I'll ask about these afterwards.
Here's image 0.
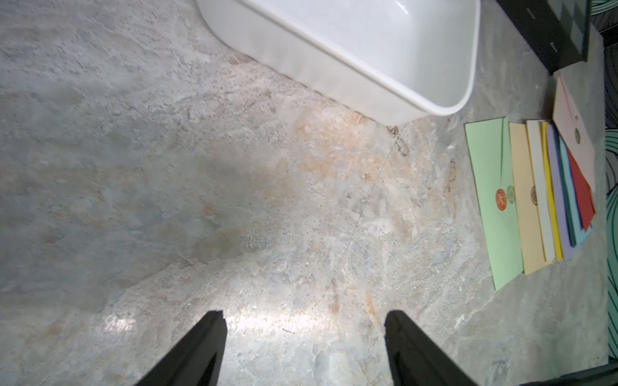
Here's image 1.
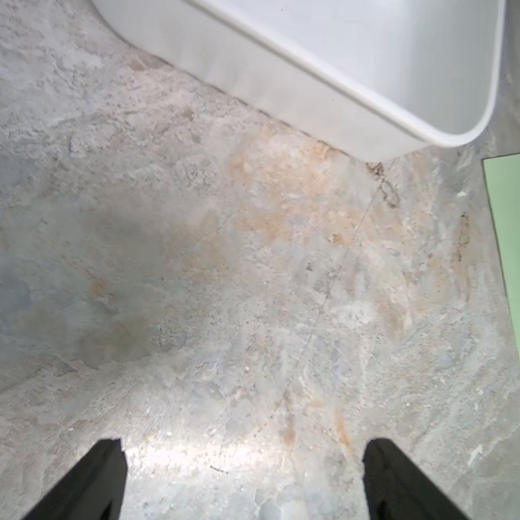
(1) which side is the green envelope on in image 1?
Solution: right
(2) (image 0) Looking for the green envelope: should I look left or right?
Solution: right
